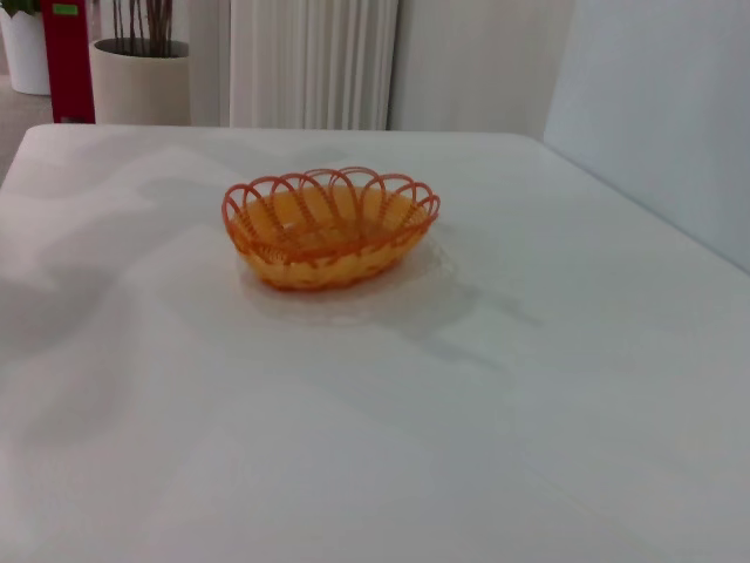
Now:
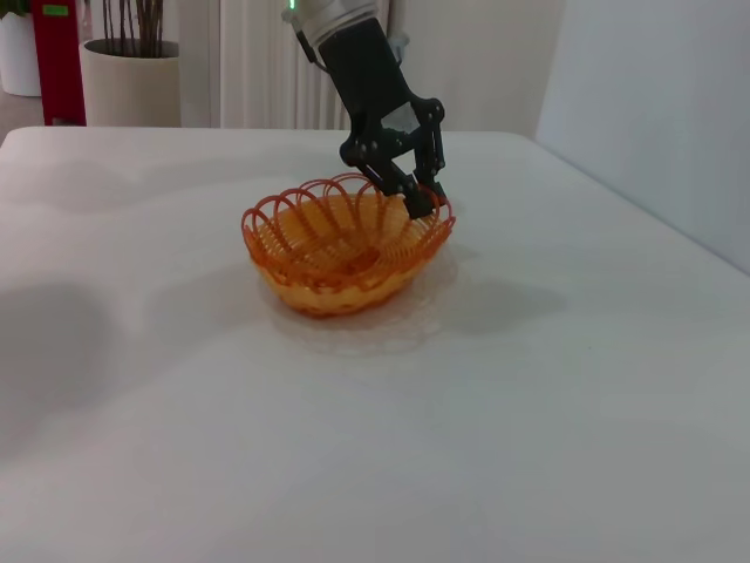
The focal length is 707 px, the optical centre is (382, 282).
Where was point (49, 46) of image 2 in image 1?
[60, 45]
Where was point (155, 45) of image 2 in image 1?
[164, 44]
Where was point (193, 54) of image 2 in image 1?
[203, 54]
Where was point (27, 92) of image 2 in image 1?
[36, 90]
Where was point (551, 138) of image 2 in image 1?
[556, 140]
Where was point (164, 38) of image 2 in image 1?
[173, 37]
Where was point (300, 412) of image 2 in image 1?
[308, 402]
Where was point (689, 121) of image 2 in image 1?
[693, 124]
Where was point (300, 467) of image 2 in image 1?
[308, 454]
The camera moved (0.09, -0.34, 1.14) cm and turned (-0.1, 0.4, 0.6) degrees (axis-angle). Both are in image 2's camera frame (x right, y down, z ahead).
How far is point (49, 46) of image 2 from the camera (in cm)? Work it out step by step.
Match in image 1: (60, 45)
Lens distortion: small
With the camera's turn undone = (60, 45) rotated by (0.1, -0.4, -0.6) degrees = (51, 46)
Parallax in x = 51 - 49 = 2 px, too small to triangulate
Estimated depth ≈ 304.5 cm
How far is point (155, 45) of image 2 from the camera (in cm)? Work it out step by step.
Match in image 1: (164, 44)
Lens distortion: small
With the camera's turn undone = (164, 44) rotated by (0.1, -0.4, -0.6) degrees = (156, 44)
Parallax in x = 156 - 155 = 1 px, too small to triangulate
Estimated depth ≈ 243.2 cm
